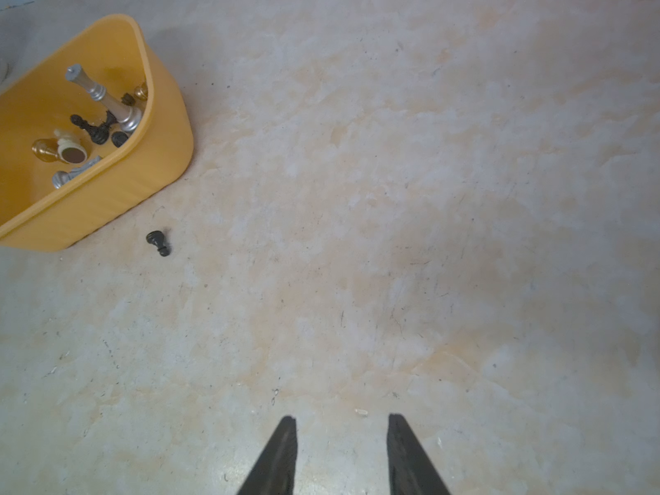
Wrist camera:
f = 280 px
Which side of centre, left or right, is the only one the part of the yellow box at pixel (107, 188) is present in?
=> left
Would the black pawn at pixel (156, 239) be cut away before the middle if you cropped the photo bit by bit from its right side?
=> no
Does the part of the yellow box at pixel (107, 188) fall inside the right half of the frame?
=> no
